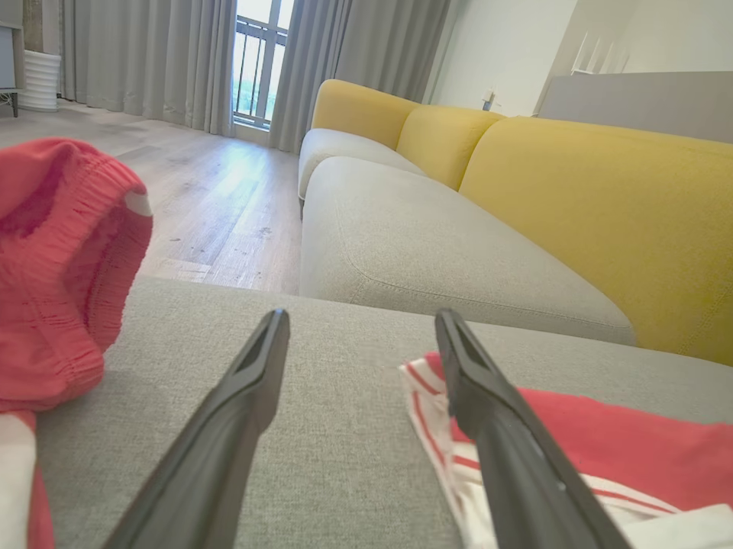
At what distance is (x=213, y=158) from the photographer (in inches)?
94.21

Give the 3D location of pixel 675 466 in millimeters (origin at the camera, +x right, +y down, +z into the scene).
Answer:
(185, 115, 213)

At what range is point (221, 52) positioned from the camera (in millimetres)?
3006

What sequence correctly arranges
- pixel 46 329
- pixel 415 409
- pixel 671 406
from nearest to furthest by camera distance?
pixel 46 329 → pixel 415 409 → pixel 671 406

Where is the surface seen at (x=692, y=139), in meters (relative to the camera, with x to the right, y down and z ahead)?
(0.655, -0.273, 0.744)

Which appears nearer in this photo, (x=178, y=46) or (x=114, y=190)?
(x=114, y=190)

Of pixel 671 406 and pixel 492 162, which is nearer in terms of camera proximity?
pixel 671 406

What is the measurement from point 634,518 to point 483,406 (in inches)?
6.68

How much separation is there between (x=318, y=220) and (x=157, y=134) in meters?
2.394

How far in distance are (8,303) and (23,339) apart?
16mm

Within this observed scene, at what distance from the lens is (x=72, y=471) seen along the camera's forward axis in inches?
5.64

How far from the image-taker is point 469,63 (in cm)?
251.5

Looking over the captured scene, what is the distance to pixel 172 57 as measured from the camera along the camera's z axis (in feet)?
9.756

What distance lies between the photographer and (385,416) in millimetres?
216

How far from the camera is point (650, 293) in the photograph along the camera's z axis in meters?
0.686

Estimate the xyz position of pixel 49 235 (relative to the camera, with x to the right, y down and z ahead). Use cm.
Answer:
(-12.4, -1.6, 14.2)

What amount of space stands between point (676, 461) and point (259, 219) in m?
1.558

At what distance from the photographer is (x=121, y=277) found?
0.187m

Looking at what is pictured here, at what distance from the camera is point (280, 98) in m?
3.219

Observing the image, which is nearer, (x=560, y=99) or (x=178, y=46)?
(x=560, y=99)

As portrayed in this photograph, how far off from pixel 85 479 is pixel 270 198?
186.6 centimetres

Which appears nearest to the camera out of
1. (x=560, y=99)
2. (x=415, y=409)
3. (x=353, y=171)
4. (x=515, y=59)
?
(x=415, y=409)

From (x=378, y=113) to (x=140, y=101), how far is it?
2.044m
